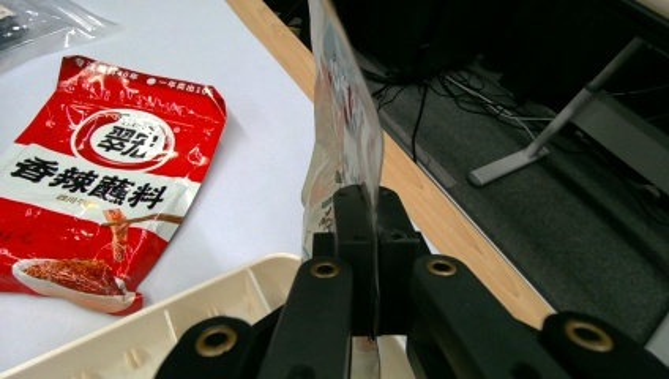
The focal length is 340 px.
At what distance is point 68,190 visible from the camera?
0.859ft

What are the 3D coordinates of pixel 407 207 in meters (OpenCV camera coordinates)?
(0.077, 0.019, 0.358)

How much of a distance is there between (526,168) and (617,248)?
1.498 feet

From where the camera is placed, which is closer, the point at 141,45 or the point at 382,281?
the point at 382,281

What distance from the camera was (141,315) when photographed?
0.183m

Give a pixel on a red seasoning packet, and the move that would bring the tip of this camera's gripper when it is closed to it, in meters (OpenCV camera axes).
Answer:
[98, 182], offset (-0.198, -0.012, 0.162)

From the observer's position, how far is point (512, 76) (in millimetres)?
1824

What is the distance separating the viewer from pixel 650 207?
1.540m

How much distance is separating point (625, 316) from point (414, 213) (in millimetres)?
1284

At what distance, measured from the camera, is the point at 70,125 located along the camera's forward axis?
0.987 ft

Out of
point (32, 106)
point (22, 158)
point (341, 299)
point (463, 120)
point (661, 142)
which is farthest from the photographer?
point (463, 120)

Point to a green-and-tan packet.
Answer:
(343,135)

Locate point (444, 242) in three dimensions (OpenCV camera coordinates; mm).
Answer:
(110, 53, 341)

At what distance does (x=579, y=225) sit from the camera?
137.7 centimetres

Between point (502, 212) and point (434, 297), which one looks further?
point (502, 212)

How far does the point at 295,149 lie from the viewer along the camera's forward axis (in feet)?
1.165

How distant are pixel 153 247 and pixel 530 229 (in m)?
1.378

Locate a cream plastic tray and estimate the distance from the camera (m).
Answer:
[142, 335], 0.196 m

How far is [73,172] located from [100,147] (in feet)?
0.107

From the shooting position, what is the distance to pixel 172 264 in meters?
0.256
